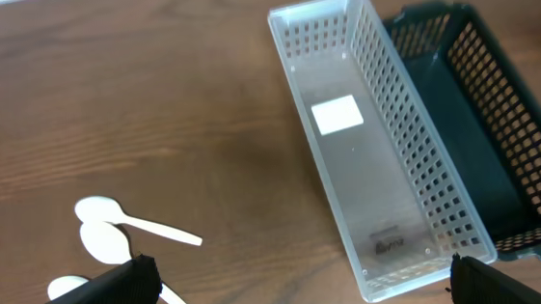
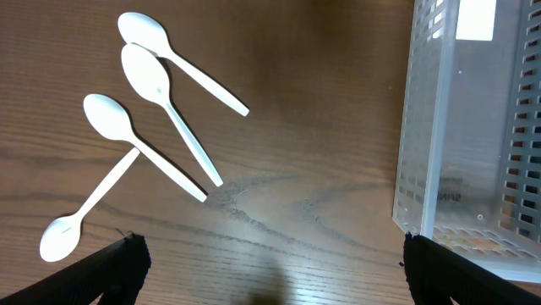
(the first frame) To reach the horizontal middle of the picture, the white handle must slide right.
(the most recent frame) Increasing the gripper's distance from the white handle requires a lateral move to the right.
